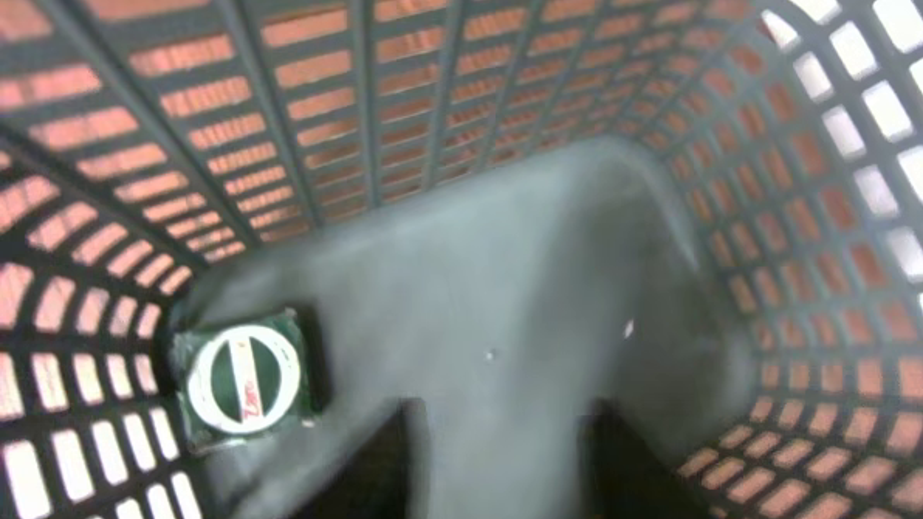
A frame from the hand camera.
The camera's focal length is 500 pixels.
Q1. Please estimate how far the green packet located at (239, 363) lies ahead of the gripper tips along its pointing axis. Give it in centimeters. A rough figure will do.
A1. In the pointing direction, the distance still to close between the jaws and the green packet located at (239, 363) is 15 centimeters.

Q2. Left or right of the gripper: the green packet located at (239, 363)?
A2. To reach the green packet located at (239, 363), the hand has to go left.

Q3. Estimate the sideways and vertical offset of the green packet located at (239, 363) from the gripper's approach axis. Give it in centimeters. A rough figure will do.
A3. In gripper coordinates, pointing the fingers straight at the green packet located at (239, 363) calls for a shift of 14 centimeters left and 11 centimeters down.

